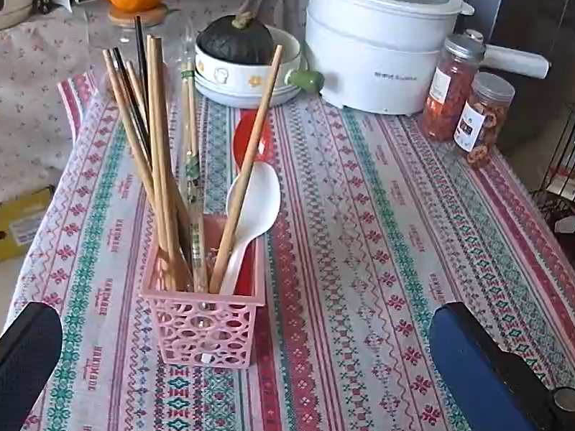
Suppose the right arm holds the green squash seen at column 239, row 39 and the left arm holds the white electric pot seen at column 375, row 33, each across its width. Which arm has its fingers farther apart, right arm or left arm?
left arm

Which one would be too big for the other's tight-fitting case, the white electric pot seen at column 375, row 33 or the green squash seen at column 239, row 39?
the white electric pot

